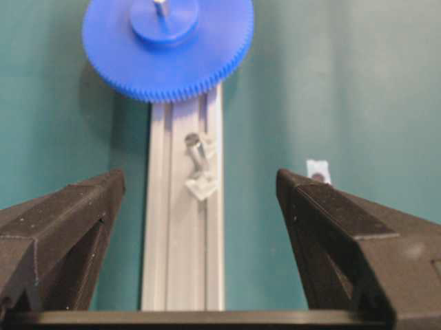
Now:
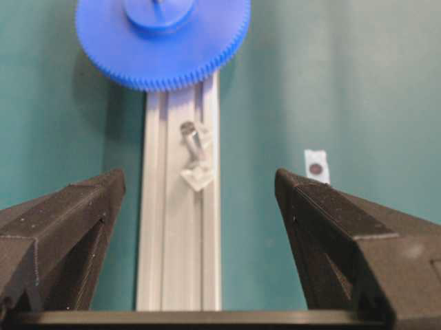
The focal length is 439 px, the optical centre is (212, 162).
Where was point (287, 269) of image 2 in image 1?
[290, 278]
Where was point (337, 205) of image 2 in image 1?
on the gripper
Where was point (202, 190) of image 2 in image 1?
[206, 199]
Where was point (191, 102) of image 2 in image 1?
[195, 113]
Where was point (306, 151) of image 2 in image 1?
[308, 161]
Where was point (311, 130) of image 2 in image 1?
[313, 141]
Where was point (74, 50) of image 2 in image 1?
[80, 61]
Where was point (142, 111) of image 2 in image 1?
[147, 122]
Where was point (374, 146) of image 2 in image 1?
[375, 156]
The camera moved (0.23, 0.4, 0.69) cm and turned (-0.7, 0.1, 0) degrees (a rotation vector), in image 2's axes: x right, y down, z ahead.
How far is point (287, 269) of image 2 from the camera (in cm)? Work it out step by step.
Same point in image 1: (290, 278)
Lens distortion: small
Corrected for the turn = (290, 278) rotated by (0.7, -0.1, 0) degrees = (289, 272)
Parallax in y = 272 - 269 = 3 px, too small to triangulate
Depth ≈ 34.3 cm
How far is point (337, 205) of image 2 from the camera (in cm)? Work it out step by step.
Same point in image 1: it moves with the camera, so can't triangulate
Depth ≈ 11.7 cm
